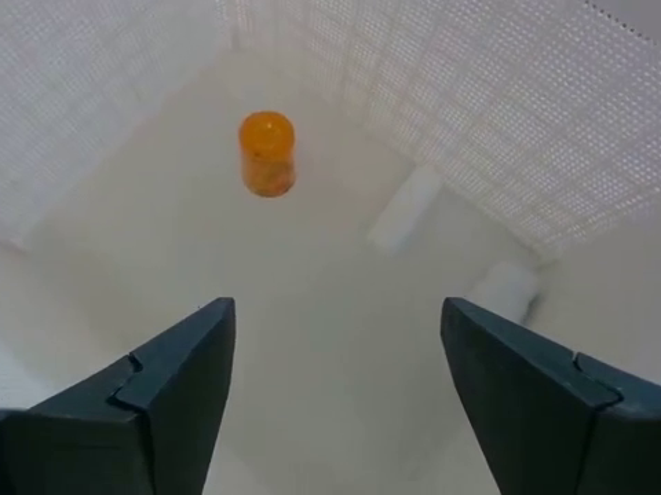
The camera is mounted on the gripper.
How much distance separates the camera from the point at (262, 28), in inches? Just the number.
14.1
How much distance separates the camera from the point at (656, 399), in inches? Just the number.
2.5
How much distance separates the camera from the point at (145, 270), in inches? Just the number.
12.7
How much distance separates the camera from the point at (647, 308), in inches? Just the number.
8.6
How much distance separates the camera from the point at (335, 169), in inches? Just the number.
14.1
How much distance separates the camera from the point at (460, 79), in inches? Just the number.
10.8
